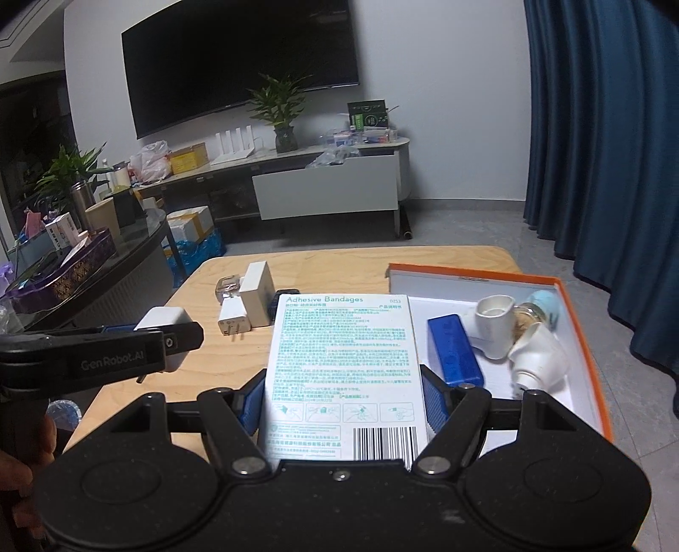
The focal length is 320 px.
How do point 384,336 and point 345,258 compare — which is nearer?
point 384,336

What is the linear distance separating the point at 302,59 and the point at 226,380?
5.284 feet

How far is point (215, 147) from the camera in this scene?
161.6 centimetres

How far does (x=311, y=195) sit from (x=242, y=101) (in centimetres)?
77.2

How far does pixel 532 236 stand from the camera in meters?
1.428

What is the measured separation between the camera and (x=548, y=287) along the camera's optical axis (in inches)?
13.73

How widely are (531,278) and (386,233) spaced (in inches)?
48.82

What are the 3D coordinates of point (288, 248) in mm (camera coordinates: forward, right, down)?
(1541, -275, -259)

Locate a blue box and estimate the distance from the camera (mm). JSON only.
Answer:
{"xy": [455, 350], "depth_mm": 256}

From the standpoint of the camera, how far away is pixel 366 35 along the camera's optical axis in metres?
1.207

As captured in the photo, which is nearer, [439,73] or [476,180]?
[439,73]

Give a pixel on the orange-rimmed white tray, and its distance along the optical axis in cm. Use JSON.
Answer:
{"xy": [580, 341], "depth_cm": 25.8}

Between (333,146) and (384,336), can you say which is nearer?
(384,336)

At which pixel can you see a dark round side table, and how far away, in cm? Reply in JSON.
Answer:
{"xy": [107, 263], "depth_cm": 54.3}

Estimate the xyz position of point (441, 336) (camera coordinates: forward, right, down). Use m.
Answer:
(0.277, 0.088, 0.033)

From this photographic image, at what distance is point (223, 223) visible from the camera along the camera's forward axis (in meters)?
1.687

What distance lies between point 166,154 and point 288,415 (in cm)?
191.6

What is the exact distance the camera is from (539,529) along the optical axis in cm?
3.4

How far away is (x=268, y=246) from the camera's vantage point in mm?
1592

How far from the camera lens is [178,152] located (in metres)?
1.483
